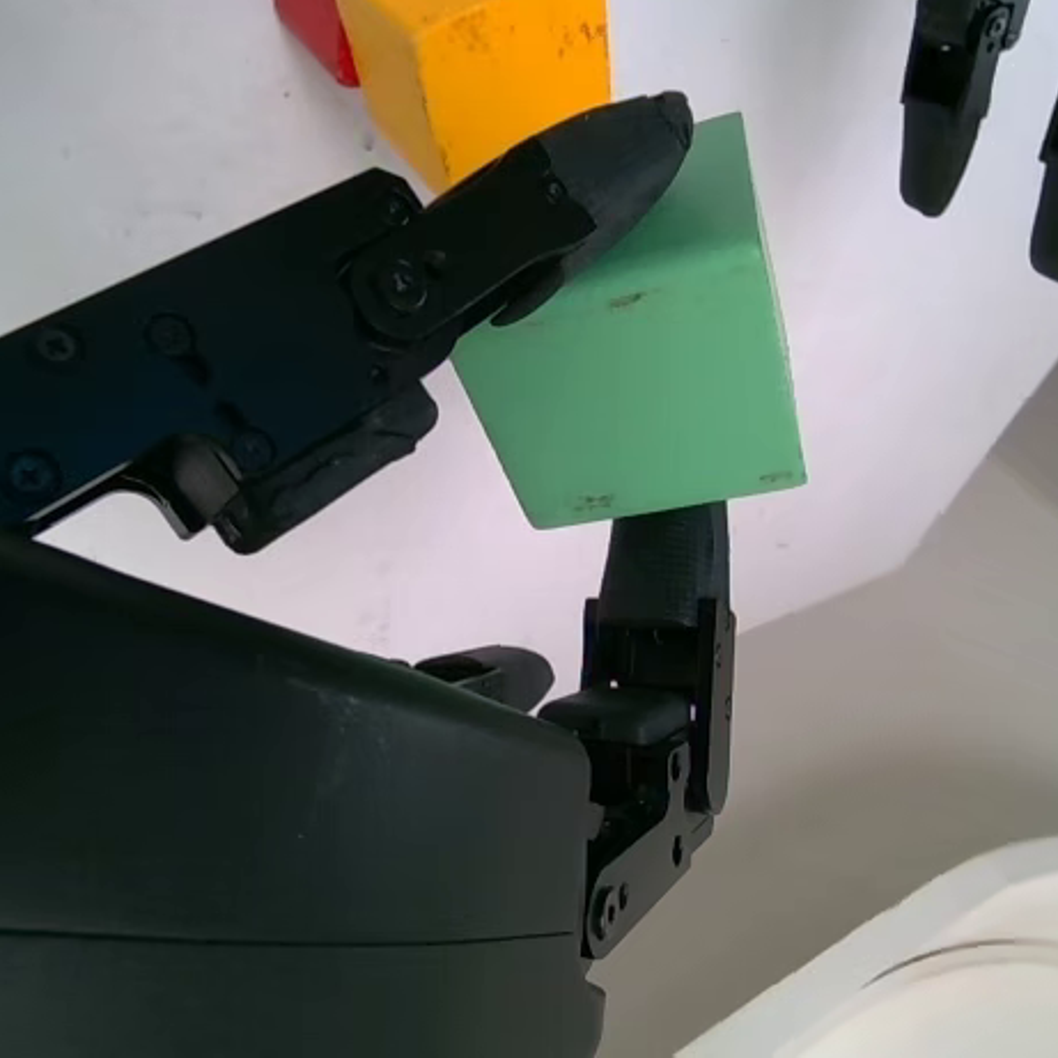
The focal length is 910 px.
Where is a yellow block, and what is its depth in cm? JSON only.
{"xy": [478, 49], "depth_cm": 19.3}
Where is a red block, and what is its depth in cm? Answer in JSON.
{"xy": [294, 1], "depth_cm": 24.4}
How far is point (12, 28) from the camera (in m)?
0.232
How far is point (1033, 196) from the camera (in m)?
0.547
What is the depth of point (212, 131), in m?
0.276
